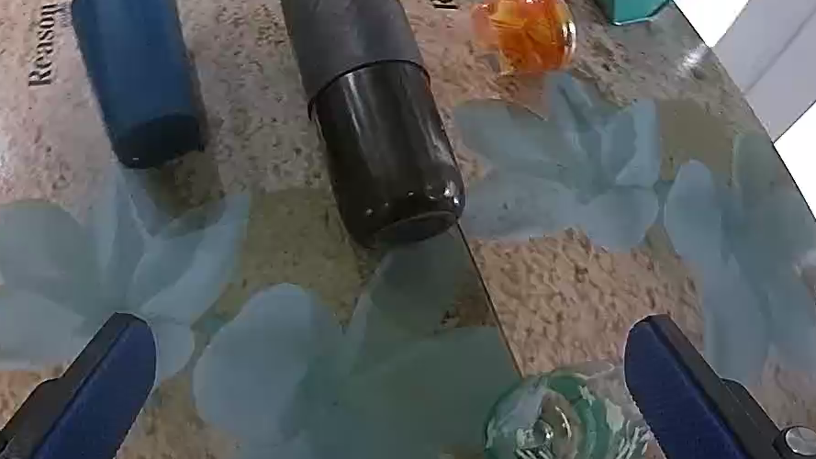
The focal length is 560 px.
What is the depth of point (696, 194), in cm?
38.3
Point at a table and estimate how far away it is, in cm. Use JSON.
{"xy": [558, 284], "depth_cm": 32.5}
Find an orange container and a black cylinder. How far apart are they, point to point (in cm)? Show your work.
Orange container: at (526, 27), depth ≈ 36.0 cm
Black cylinder: at (374, 86), depth ≈ 29.3 cm
Gap across the image ≈ 10.9 cm
Depth gap = 36.0 - 29.3 = 6.7 cm
Straight-line distance = √(gap across the image² + depth gap²) = √(10.9² + 6.7²) = 12.8 cm
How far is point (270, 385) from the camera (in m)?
0.269
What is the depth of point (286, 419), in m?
0.261
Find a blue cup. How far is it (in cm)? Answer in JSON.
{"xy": [136, 63], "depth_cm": 28.9}
